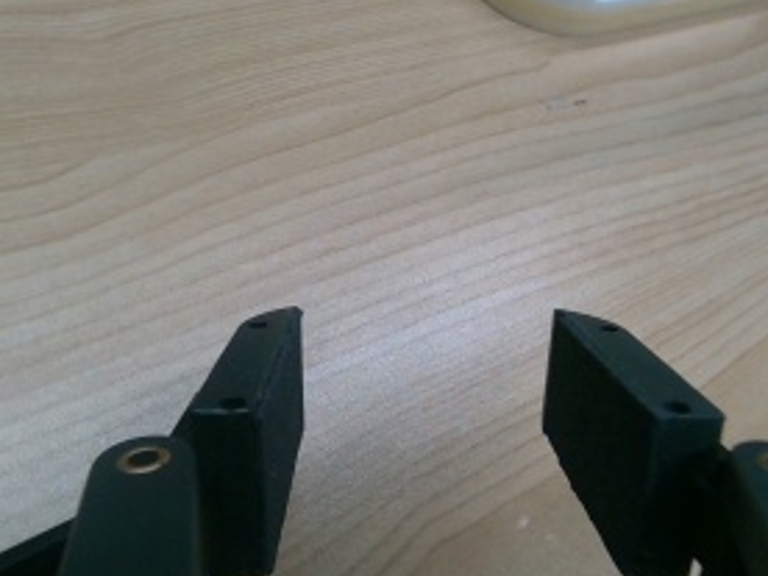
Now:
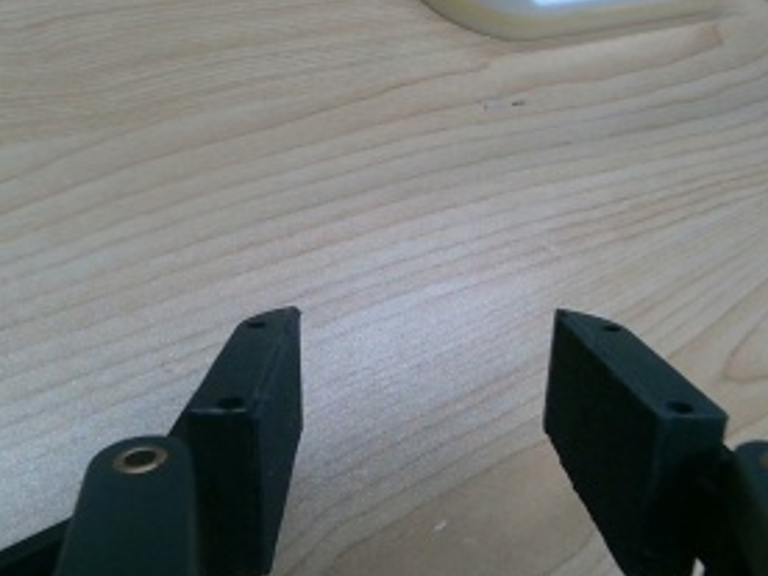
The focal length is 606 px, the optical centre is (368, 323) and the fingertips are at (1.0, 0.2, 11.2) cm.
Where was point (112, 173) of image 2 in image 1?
[197, 182]
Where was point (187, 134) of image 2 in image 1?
[265, 141]
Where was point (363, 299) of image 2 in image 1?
[439, 303]
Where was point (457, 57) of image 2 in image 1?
[518, 56]
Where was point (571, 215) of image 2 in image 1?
[637, 217]
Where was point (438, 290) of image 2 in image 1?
[510, 294]
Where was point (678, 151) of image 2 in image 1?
[741, 148]
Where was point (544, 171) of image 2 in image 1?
[608, 172]
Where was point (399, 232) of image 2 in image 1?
[471, 236]
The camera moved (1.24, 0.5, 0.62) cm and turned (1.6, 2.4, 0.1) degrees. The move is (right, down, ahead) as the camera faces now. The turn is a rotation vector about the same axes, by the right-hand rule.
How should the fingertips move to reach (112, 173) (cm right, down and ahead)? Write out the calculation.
In image 1: (197, 182)
Lens distortion: small
With the camera's turn undone = (197, 182) rotated by (-1.6, -2.4, -0.1) degrees = (170, 198)
Parallax in x = 170 - 112 = 58 px
Pixels from centre = 170 - 368 = -198 px
Depth = (focal length · move right - pixels from centre · move ahead) / parallax = (606 · 1.24 - (-198) · 0.62) / 58 = (751.44 - (-122.76)) / 58 = 874.2 / 58 = 15.1 cm
Right of the camera = (x - centre x) · depth / focal length = (112 - 368) · 15.1 / 606 = -6.4 cm
Down from the camera = (y - centre y) · depth / focal length = (173 - 323) · 15.1 / 606 = -3.7 cm
From the fingertips = (right, down, depth) - fingertips = (-6.4, -3.7, 15.1) - (1.0, 0.2, 11.2) = (-7.4, -3.9, 3.9) cm
Between the fingers? no
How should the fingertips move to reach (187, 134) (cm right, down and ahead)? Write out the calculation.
In image 1: (265, 141)
Lens distortion: small
With the camera's turn undone = (265, 141) rotated by (-1.6, -2.4, -0.1) degrees = (239, 158)
Parallax in x = 239 - 187 = 52 px
Pixels from centre = 239 - 368 = -129 px
Depth = (focal length · move right - pixels from centre · move ahead) / parallax = (606 · 1.24 - (-129) · 0.62) / 52 = (751.44 - (-79.98)) / 52 = 831.42 / 52 = 16.0 cm
Right of the camera = (x - centre x) · depth / focal length = (187 - 368) · 16.0 / 606 = -4.8 cm
Down from the camera = (y - centre y) · depth / focal length = (134 - 323) · 16.0 / 606 = -5.0 cm
From the fingertips = (right, down, depth) - fingertips = (-4.8, -5.0, 16.0) - (1.0, 0.2, 11.2) = (-5.8, -5.2, 4.8) cm
Between the fingers? no
